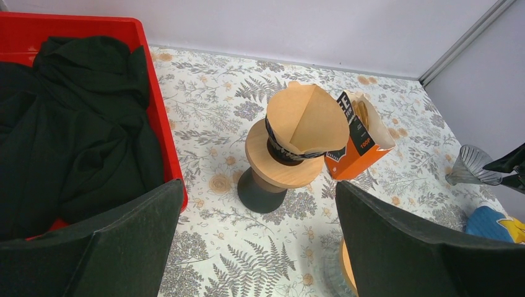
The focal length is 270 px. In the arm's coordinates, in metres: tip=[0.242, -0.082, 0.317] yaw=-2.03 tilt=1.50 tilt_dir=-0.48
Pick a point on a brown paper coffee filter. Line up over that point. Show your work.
Brown paper coffee filter: pixel (307, 119)
Going straight down, the gripper lands at: (206, 281)
Error right in the image ≈ 0.099 m
Error up in the image ≈ 0.181 m
Image right, in the arm's axes = (cos(yaw), sin(yaw)) = (cos(-2.03), sin(-2.03)) = (-0.443, -0.896)
Image up, in the arm's axes = (-sin(yaw), cos(yaw)) = (0.896, -0.443)
Move = error right · image right + error up · image up = 0.099 · (-0.443, -0.896) + 0.181 · (0.896, -0.443) = (0.118, -0.169) m
Goal = tip + move = (0.242, -0.082) + (0.118, -0.169) = (0.360, -0.251) m
Distance to move = √(0.118² + (-0.169)²) = 0.206 m
Lined up to begin with (within 0.02 m)? 0.206 ≥ 0.02, so no
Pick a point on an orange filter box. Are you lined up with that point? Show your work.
Orange filter box: pixel (371, 142)
Going straight down, the gripper lands at: (206, 281)
Error right in the image ≈ 0.251 m
Error up in the image ≈ 0.216 m
Image right, in the arm's axes = (cos(yaw), sin(yaw)) = (cos(-2.03), sin(-2.03)) = (-0.443, -0.896)
Image up, in the arm's axes = (-sin(yaw), cos(yaw)) = (0.896, -0.443)
Move = error right · image right + error up · image up = 0.251 · (-0.443, -0.896) + 0.216 · (0.896, -0.443) = (0.082, -0.321) m
Goal = tip + move = (0.242, -0.082) + (0.082, -0.321) = (0.324, -0.403) m
Distance to move = √(0.082² + (-0.321)²) = 0.331 m
Lined up (within 0.02 m)? 0.331 ≥ 0.02, so no
